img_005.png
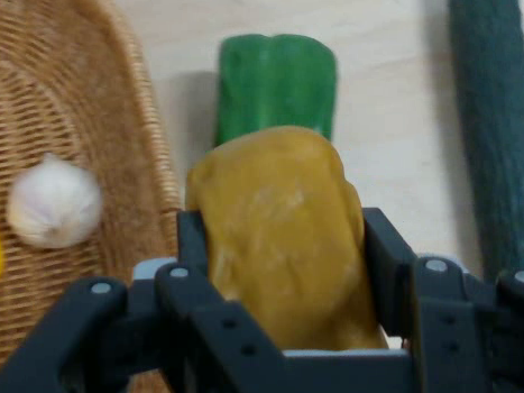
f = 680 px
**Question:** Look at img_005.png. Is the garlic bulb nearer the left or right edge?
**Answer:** left

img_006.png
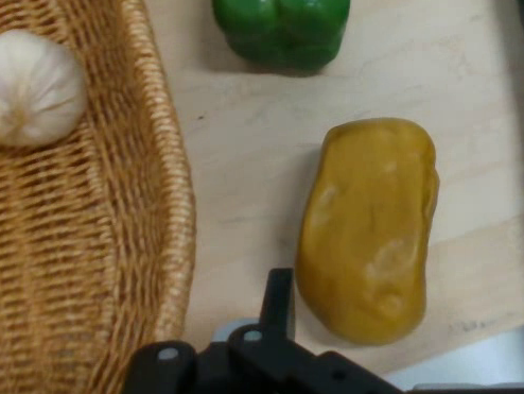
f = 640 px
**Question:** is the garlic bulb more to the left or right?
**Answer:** left

